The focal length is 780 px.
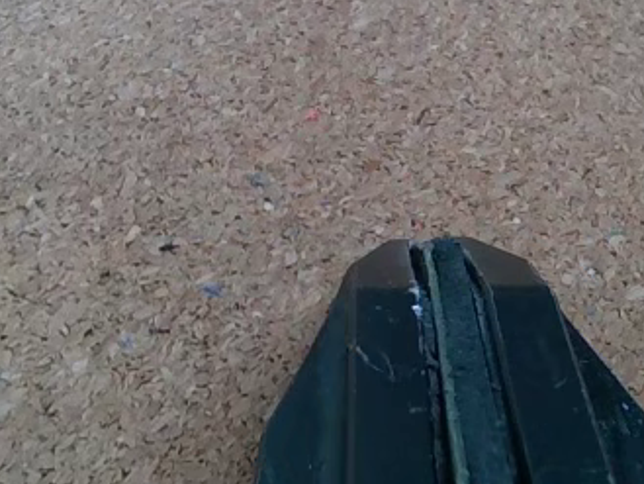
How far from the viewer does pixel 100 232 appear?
11.7cm

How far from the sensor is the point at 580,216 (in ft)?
0.380

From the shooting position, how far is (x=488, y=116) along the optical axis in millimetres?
129

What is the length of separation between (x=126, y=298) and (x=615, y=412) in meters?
0.069

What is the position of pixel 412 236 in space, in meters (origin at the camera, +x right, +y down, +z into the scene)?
(0.013, -0.001, 0.114)

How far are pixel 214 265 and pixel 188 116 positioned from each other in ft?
0.102

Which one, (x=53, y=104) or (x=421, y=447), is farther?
(x=53, y=104)

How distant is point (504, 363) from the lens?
0.069 meters

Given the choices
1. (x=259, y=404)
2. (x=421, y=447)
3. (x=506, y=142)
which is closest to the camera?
(x=421, y=447)

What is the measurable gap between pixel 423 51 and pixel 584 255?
5.0 centimetres

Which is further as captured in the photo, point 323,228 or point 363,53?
point 363,53

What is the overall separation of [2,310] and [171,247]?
0.96 inches

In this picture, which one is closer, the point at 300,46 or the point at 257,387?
the point at 257,387

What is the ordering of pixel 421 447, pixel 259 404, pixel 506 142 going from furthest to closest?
1. pixel 506 142
2. pixel 259 404
3. pixel 421 447

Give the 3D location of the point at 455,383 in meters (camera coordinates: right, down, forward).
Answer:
(0.012, 0.012, 0.069)

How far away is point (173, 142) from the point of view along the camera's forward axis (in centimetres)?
12.7

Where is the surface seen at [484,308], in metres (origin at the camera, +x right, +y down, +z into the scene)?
(0.017, 0.007, 0.080)

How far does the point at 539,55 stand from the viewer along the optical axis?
13.7 centimetres

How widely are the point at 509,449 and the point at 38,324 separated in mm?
71

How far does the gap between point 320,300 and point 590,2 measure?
0.276 feet

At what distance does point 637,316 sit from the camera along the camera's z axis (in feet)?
0.346

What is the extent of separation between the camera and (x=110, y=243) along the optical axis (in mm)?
116

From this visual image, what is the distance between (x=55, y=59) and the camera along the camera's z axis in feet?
0.458
